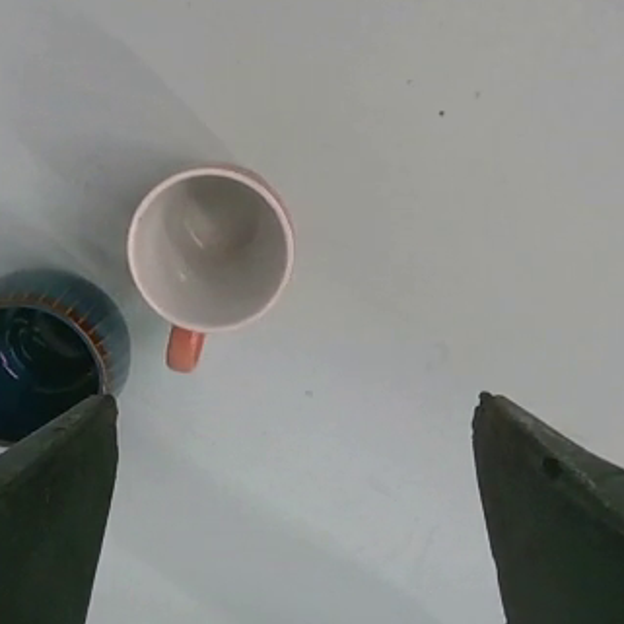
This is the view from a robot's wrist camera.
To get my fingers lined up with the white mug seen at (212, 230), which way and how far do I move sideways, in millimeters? left by 44
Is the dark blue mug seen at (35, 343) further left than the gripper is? Yes.
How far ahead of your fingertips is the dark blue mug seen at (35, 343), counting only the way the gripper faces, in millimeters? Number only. 165
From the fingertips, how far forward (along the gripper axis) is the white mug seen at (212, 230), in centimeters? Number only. 20.3
